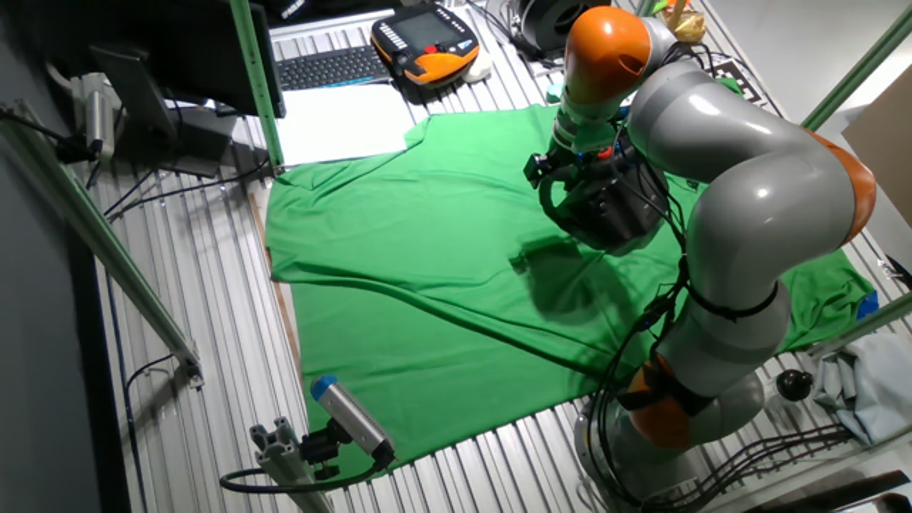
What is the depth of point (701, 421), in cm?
92.9
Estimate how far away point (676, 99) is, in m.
0.837
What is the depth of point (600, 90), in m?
1.009
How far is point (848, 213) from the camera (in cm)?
70.7
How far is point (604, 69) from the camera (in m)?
0.966
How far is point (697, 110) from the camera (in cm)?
82.2
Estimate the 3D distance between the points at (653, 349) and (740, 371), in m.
0.131
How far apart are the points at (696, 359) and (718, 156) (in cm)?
27.7
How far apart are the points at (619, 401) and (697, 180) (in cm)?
36.6
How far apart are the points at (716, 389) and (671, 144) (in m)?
0.342
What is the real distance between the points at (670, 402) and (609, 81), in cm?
48.5
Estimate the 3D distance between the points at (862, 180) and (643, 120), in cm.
27.0
